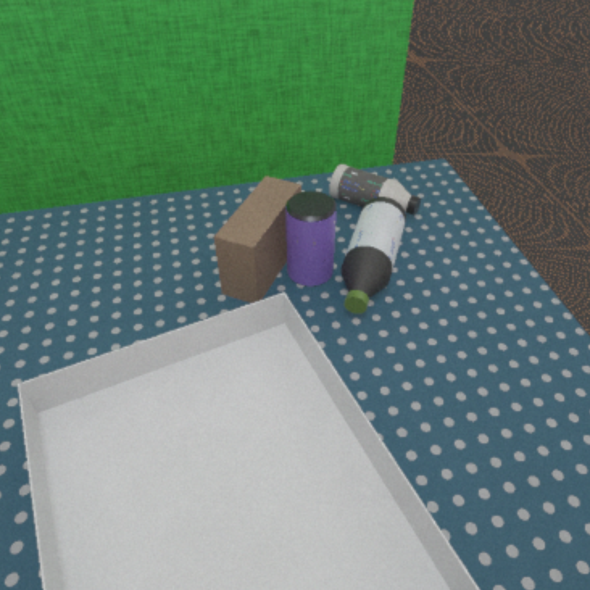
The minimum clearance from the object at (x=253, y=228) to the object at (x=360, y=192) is 108 millimetres.
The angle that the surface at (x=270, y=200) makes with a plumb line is 90 degrees.
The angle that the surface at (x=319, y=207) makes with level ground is 2 degrees.
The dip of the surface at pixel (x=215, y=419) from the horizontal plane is 0 degrees.
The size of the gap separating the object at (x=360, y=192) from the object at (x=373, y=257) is 28 millimetres.
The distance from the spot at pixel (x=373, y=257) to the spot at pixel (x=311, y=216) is 99 millimetres.
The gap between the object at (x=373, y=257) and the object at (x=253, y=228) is 82 millimetres.
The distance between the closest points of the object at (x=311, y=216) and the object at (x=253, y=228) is 7 millimetres.
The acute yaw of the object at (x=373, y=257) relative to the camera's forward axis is 18 degrees.
